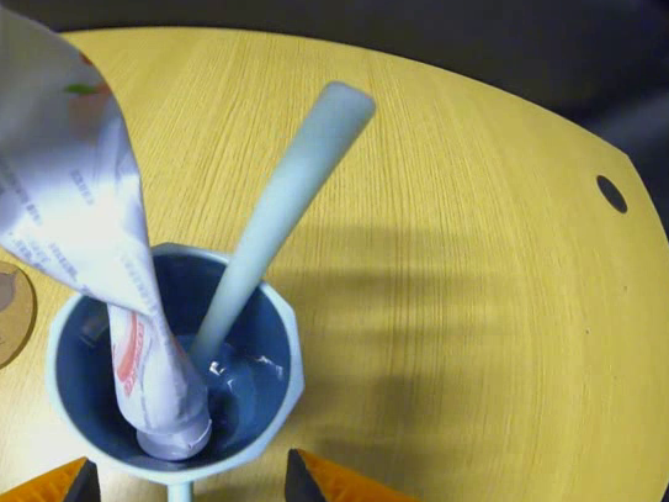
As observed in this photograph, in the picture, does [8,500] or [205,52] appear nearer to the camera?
[8,500]

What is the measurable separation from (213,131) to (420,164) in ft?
0.516

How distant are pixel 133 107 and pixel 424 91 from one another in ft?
0.900

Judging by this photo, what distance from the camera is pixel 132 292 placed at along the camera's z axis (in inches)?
2.99

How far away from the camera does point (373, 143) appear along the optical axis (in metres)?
0.299

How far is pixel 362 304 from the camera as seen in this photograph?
22.2 centimetres

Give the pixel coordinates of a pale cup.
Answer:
[263,422]

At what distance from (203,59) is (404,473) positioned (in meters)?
0.400

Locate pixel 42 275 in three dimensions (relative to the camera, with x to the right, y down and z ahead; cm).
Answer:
(-16.9, 1.3, 18.6)

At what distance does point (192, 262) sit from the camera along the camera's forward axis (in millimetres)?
117

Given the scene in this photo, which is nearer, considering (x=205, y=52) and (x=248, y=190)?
(x=248, y=190)

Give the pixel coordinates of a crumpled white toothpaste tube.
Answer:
(52, 176)

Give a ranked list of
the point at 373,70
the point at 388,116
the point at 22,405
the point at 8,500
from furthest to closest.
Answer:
the point at 373,70 → the point at 388,116 → the point at 22,405 → the point at 8,500

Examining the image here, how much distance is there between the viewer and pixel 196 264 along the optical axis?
0.388ft

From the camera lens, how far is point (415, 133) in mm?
319

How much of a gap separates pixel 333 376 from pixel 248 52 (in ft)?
1.122

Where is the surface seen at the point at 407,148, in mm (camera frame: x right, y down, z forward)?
(63, -91, 305)

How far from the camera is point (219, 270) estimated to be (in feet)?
0.395

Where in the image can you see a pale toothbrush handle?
[287, 194]

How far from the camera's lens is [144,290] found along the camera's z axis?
0.252 feet
